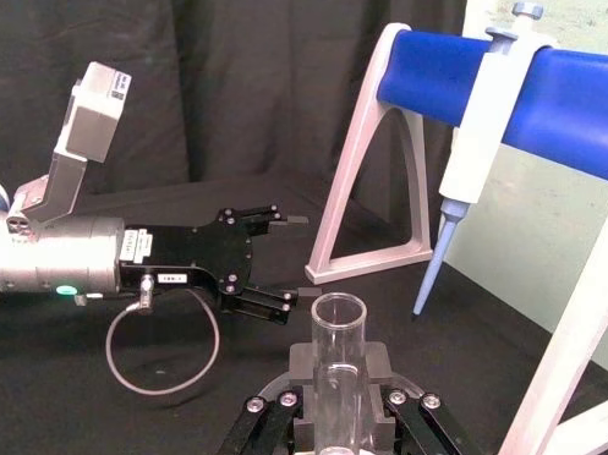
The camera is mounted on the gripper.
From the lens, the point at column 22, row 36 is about 617 millimetres away.
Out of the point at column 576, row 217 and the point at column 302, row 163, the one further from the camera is the point at column 302, row 163.
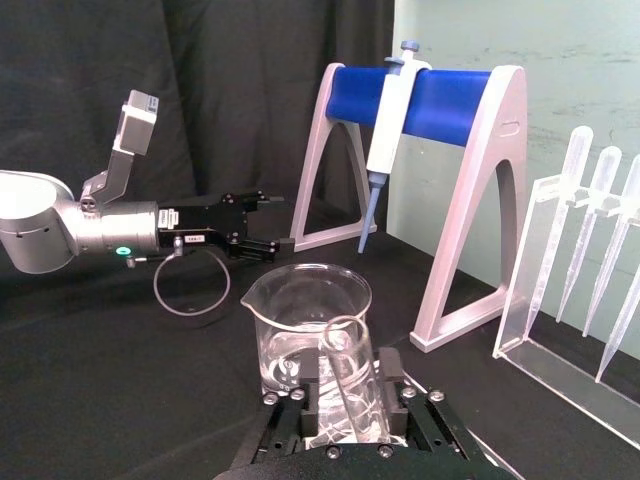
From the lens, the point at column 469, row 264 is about 945 millimetres away.
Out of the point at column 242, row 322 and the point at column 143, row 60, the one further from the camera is the point at column 143, row 60.
